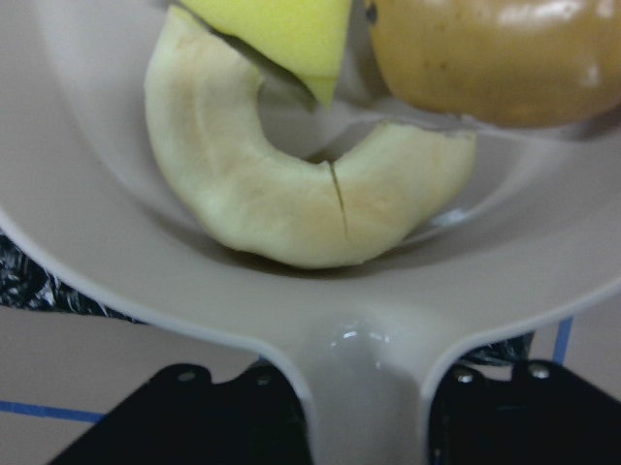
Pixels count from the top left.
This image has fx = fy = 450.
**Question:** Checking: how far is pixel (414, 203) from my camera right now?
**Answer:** Roughly 14.6 cm from the viewpoint.

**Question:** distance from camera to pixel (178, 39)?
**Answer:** The camera is 13.9 cm from pixel (178, 39).

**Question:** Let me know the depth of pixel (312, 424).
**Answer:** Estimated at 10.7 cm.

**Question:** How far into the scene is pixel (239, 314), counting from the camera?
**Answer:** Around 13.3 cm.

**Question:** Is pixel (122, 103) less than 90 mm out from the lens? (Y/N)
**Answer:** N

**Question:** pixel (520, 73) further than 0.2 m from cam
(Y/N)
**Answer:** N

